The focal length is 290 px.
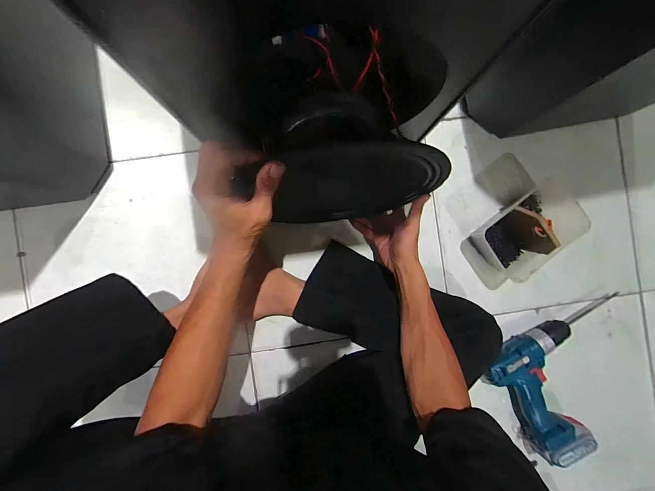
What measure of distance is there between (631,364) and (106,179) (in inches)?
42.68

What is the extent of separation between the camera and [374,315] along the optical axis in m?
0.544

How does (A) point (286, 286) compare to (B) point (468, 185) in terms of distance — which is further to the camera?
(B) point (468, 185)

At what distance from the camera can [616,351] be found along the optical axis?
1.954ft

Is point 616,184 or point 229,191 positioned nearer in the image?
point 229,191

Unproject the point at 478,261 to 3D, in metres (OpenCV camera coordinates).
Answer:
(0.303, 0.033, 0.588)

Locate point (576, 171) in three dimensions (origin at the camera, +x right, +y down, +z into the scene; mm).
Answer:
(559, -165, 657)

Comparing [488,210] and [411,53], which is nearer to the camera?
[411,53]

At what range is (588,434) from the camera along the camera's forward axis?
0.517 metres

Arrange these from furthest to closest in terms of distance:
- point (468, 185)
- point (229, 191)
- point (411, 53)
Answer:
1. point (468, 185)
2. point (411, 53)
3. point (229, 191)

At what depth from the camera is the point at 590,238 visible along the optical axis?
58.2 cm

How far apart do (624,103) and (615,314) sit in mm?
417

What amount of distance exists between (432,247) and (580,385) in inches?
18.37

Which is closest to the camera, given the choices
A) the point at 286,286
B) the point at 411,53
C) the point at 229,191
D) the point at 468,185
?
the point at 229,191

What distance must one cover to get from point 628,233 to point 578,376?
325 millimetres

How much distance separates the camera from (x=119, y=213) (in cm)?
55.7

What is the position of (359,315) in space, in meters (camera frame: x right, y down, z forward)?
(0.061, 0.131, 0.548)

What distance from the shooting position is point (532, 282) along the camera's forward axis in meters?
0.575

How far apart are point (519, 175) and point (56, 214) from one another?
90.5 centimetres

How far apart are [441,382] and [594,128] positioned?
0.627 metres

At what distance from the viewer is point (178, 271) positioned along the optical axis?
0.559 m

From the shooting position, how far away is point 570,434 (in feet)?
1.709

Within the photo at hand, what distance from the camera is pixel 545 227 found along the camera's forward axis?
47.4 cm
